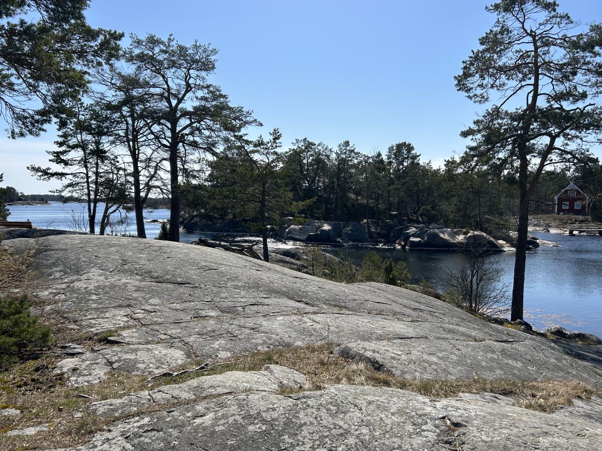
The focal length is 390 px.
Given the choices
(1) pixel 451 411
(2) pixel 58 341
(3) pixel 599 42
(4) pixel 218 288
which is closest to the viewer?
(1) pixel 451 411

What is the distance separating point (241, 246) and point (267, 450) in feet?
68.5

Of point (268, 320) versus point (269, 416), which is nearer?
point (269, 416)

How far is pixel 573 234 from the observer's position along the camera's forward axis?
233ft

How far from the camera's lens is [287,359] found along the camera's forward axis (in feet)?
16.7

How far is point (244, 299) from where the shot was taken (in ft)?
26.0

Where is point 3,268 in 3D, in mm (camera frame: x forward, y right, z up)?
(8828, -6732, -972)

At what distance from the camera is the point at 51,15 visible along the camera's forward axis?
9.69 meters

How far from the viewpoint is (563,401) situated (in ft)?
14.4

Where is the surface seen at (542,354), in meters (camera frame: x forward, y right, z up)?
(7.27, 4.42, -2.37)

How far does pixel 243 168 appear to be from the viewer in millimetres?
23180

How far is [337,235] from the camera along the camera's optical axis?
2523 inches

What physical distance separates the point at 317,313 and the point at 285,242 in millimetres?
52327

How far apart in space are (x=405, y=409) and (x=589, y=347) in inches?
492

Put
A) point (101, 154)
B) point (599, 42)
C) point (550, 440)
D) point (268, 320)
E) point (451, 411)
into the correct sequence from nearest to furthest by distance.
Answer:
point (550, 440), point (451, 411), point (268, 320), point (599, 42), point (101, 154)

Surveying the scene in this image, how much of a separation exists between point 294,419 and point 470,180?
1725 centimetres

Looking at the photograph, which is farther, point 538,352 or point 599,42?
point 599,42

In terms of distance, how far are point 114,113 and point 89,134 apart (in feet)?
5.47

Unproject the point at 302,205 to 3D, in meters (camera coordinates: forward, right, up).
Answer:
(25.57, 0.08, 1.32)

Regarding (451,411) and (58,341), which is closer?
(451,411)

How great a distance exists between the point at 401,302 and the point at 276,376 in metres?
6.56

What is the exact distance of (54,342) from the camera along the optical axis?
202 inches

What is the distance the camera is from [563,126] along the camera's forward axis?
50.1ft
